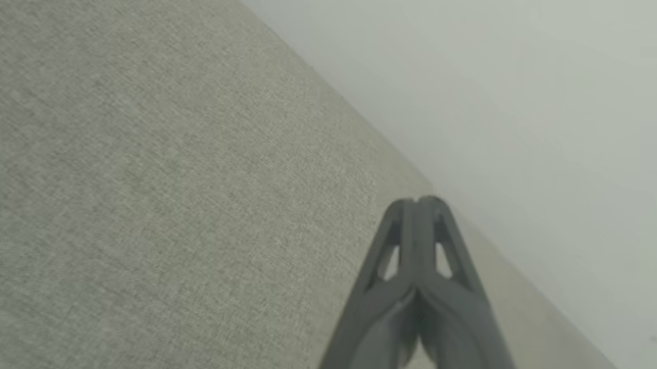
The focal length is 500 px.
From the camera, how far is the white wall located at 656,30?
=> 502 millimetres.
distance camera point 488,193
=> 673 millimetres.
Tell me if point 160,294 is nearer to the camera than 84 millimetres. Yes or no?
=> No.
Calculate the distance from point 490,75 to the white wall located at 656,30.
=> 198 millimetres.
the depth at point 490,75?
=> 576 millimetres.
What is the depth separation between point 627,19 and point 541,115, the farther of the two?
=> 87 millimetres.
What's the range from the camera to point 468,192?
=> 678 millimetres.
